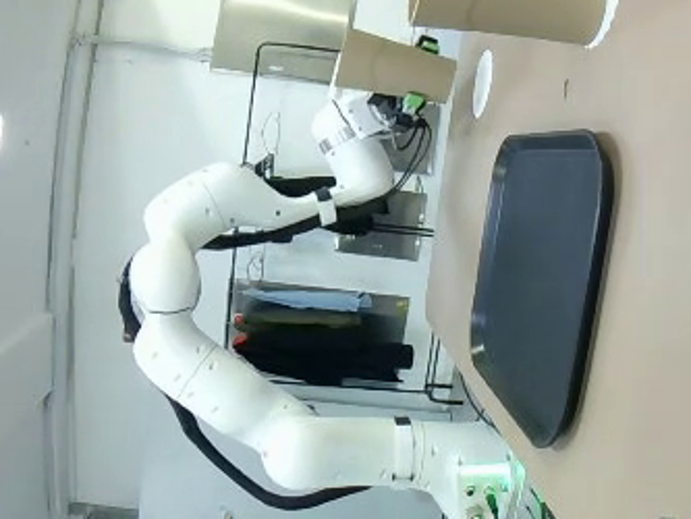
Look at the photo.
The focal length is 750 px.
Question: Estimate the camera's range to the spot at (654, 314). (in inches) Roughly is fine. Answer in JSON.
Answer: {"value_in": 18}

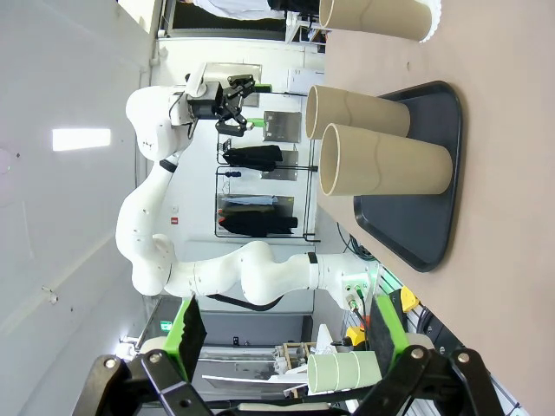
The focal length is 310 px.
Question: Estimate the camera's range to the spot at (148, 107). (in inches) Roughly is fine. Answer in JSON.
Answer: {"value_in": 24}

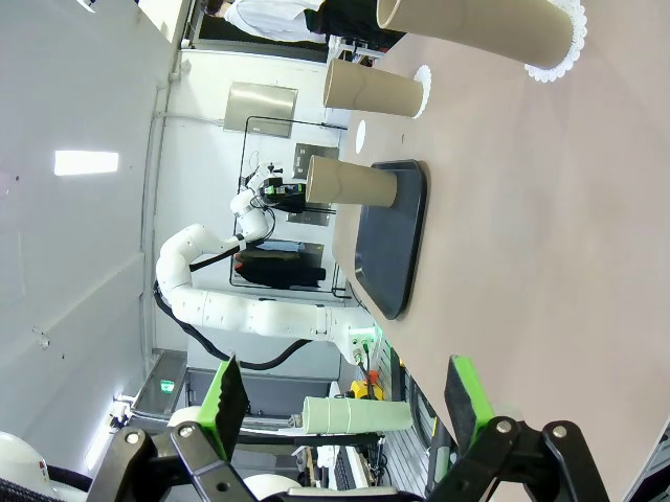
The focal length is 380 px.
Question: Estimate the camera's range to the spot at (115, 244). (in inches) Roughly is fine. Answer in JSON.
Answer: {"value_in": 132}

